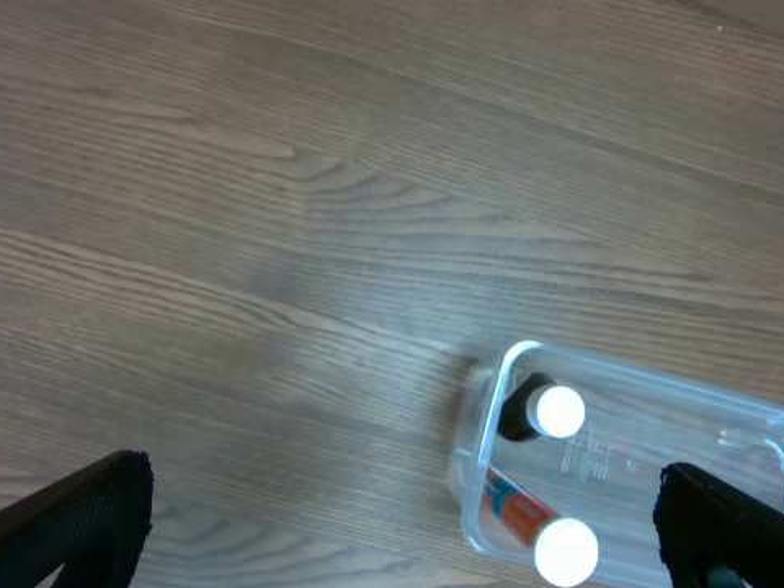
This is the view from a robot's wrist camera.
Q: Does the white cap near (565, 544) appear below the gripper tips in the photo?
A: Yes.
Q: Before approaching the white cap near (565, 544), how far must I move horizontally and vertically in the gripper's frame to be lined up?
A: 8.5cm to the right / 16.3cm down.
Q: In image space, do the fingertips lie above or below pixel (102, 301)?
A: Below.
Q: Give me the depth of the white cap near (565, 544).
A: 27.2cm.
